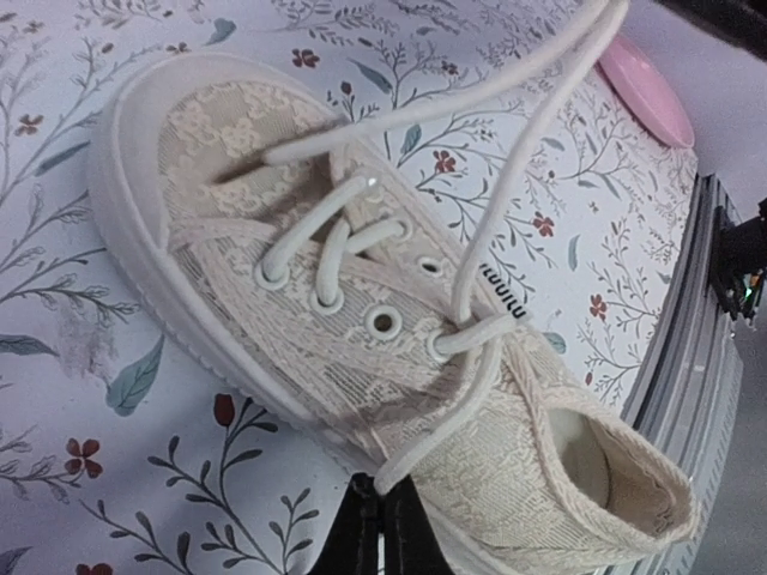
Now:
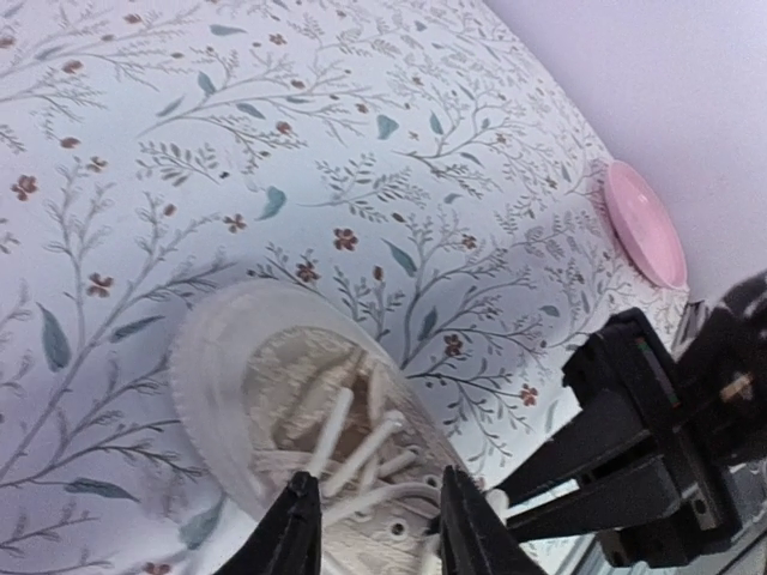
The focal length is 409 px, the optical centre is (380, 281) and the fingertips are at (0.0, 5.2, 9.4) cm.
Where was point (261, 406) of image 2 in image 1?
[184, 169]
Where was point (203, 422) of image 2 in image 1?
[111, 206]
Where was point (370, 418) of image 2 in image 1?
[334, 181]
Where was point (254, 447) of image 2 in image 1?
[172, 216]
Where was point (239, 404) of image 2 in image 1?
[153, 161]
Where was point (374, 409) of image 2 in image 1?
[339, 169]
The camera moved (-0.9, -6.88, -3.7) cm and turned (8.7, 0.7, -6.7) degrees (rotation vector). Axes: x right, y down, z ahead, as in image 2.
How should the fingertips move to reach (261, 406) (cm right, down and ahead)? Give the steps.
Same point in image 1: (184, 169)
Lens distortion: too large to triangulate
Depth by eye ≈ 14.3 cm
Right of the camera ≈ -4.4 cm
Down from the camera ≈ 4.6 cm
From the fingertips = (right, down, depth) - fingertips = (-4.4, 4.6, 14.3) - (0.0, 5.2, 9.4) = (-4.4, -0.6, 4.9) cm
Between the fingers? no
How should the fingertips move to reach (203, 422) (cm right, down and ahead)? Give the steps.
Same point in image 1: (111, 206)
Lens distortion: too large to triangulate
Depth by eye ≈ 13.8 cm
Right of the camera ≈ -6.7 cm
Down from the camera ≈ 5.3 cm
From the fingertips = (right, down, depth) - fingertips = (-6.7, 5.3, 13.8) - (0.0, 5.2, 9.4) = (-6.7, 0.1, 4.4) cm
Between the fingers? no
